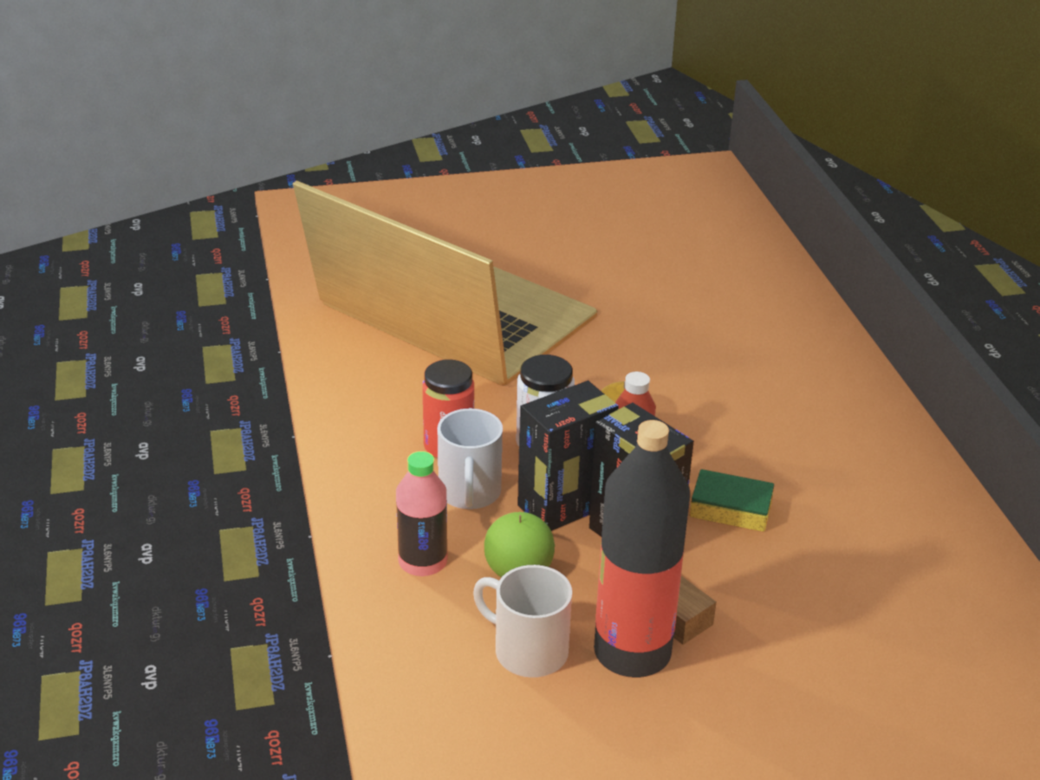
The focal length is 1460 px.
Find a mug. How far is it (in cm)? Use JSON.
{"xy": [529, 634], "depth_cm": 157.3}
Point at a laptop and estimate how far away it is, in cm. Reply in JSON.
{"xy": [431, 289], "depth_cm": 201.4}
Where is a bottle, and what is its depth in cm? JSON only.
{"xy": [641, 557], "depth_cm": 151.0}
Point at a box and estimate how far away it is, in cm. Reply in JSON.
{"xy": [560, 452], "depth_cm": 174.0}
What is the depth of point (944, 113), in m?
4.15
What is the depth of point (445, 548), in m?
1.74
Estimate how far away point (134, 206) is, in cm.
414.8
